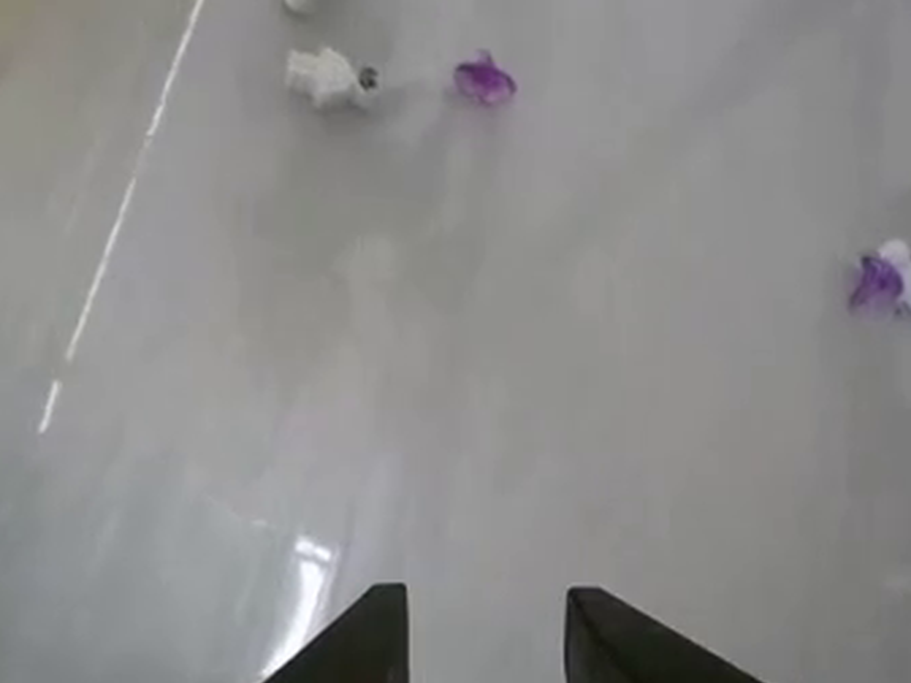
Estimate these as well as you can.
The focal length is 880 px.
Prompt: Name the horizontal side of the little white skeleton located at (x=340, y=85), as seen in the picture, where the gripper is.
Response: right

Prompt: After a forward step of 20 inches, would the gripper's fingertips sit beyond the little white skeleton?
Response: yes

